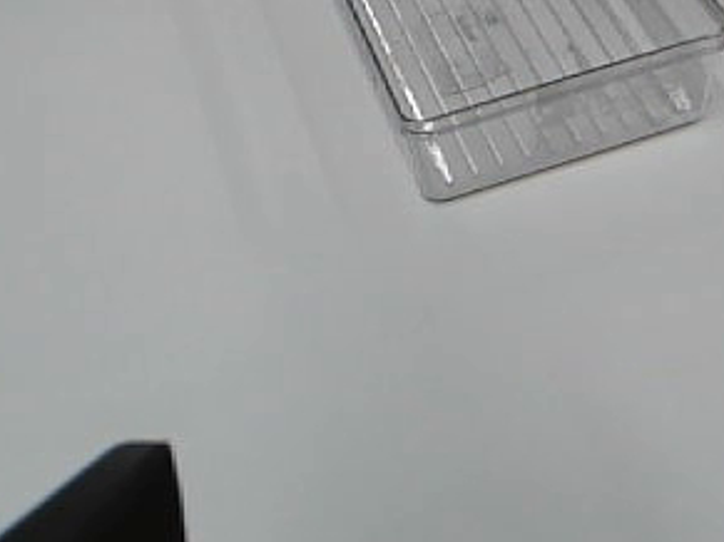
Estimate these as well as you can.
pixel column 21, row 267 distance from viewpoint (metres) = 0.482
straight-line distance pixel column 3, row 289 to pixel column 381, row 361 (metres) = 0.147
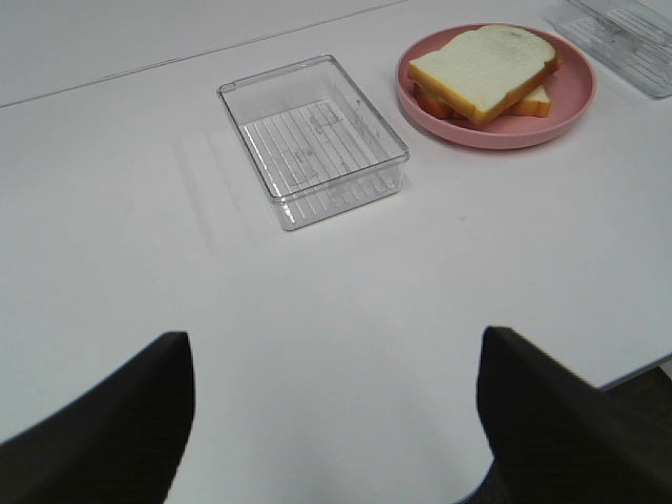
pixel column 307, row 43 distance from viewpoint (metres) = 0.691
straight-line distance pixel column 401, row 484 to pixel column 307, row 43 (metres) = 0.551
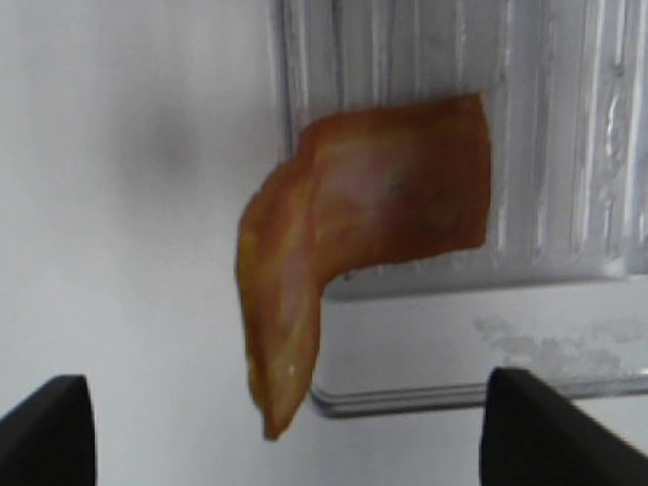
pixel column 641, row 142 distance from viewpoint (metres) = 0.205
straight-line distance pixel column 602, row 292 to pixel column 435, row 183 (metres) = 0.063
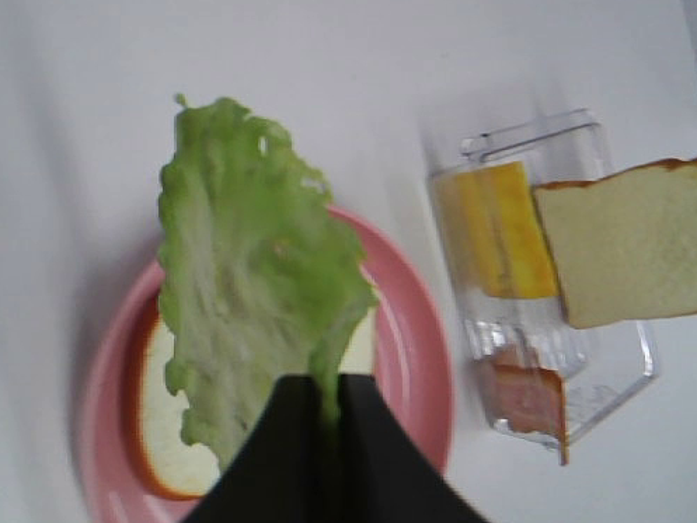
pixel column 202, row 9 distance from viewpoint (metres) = 0.359
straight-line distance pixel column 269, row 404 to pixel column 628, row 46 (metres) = 0.625
